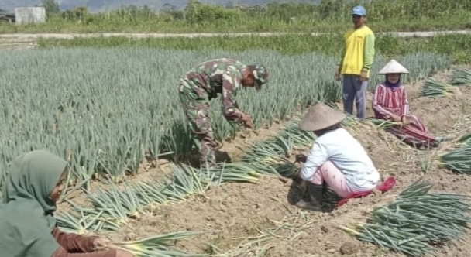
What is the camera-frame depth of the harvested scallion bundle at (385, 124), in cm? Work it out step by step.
Opposite edges: (368, 121), (401, 123)
True size across the line of sight: about 32.7 cm
Apparent size = sqrt((401 - 368)^2 + (123 - 121)^2) = 33 px
Focal length: about 570 px
Depth = focal length * true size / apparent size = 570 * 32.7 / 33 = 564.8 cm
